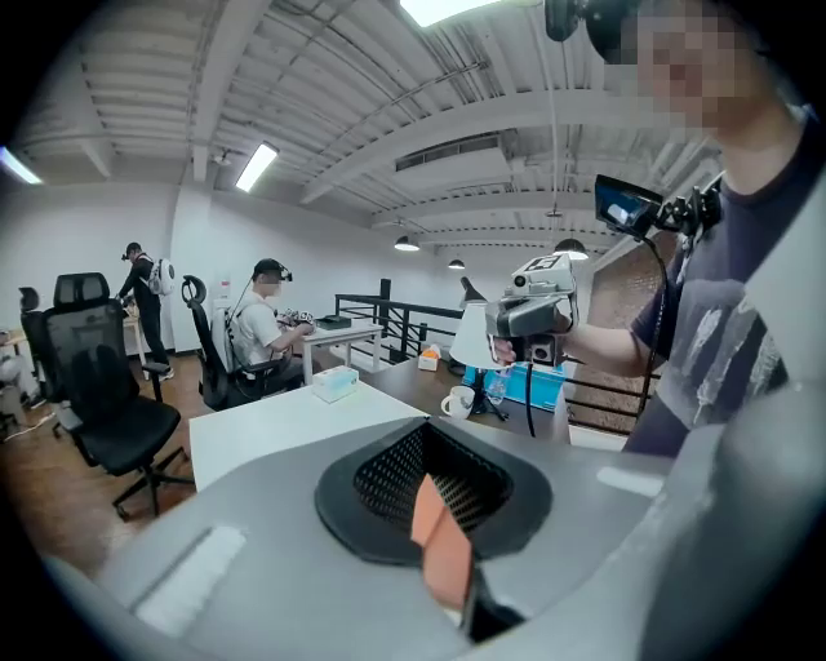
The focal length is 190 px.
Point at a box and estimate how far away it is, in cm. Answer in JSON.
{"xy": [333, 384], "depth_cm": 58.8}
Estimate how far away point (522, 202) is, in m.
2.44
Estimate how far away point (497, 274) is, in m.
4.68
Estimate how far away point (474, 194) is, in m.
2.82
